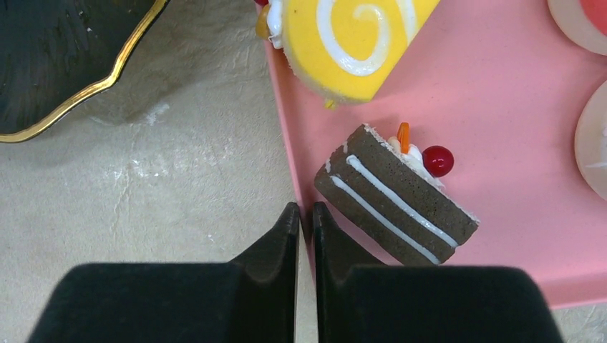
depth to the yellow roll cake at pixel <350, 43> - 104 millimetres
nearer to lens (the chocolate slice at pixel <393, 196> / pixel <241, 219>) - the chocolate slice at pixel <393, 196>
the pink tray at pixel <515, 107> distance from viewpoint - 141 millimetres
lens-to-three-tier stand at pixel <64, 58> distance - 118 millimetres
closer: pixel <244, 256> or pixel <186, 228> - pixel <244, 256>
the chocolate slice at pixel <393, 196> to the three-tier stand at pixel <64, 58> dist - 138 millimetres
